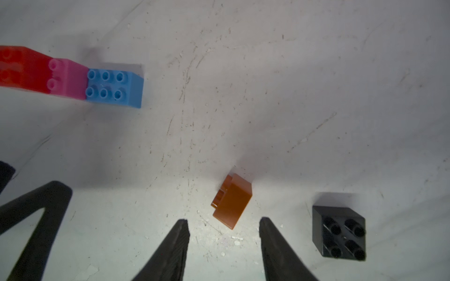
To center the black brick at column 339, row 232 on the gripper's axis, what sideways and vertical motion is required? right 9.0 centimetres; down 2.9 centimetres
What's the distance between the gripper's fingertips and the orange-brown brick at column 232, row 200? 3.2 centimetres
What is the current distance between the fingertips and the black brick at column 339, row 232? 9.6 centimetres
